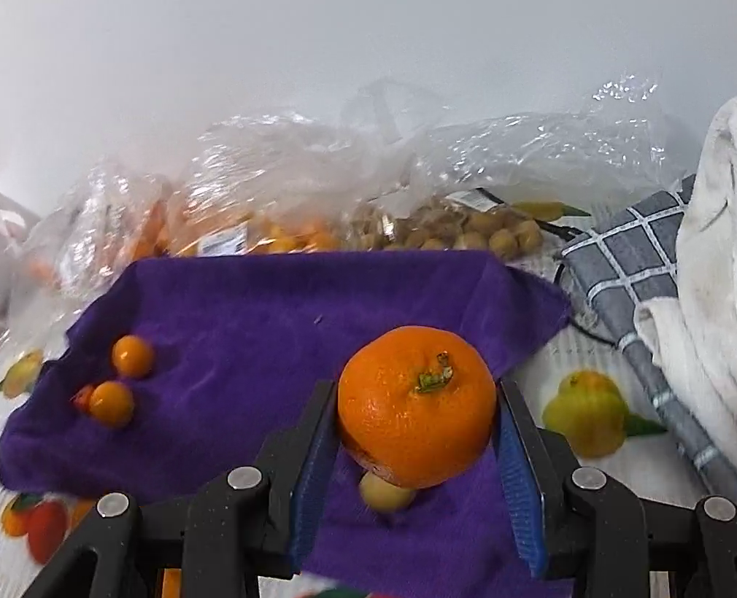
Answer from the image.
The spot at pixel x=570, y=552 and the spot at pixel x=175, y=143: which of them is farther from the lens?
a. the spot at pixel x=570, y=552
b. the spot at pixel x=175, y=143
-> b. the spot at pixel x=175, y=143
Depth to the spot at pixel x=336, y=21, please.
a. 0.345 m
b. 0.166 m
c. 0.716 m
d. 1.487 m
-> a. 0.345 m
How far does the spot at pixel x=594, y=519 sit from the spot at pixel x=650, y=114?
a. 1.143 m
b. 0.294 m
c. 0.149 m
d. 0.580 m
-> b. 0.294 m
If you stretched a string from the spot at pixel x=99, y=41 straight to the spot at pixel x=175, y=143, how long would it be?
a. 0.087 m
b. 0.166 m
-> b. 0.166 m
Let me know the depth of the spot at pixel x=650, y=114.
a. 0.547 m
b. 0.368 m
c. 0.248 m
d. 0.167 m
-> c. 0.248 m
